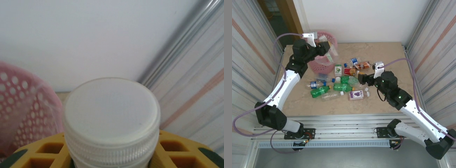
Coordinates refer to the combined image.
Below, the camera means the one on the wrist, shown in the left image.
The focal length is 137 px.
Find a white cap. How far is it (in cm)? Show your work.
Position in the image: (111, 112)
Edges: (64, 122), (159, 122)
Apparent size = 159 − 64 = 95 px
Physical size ≈ 3.9 cm
Distance = focal length × physical size / apparent size = 137 × 3.9 / 95 = 5.6 cm
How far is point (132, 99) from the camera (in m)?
0.062
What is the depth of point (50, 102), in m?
0.251
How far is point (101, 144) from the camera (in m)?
0.047
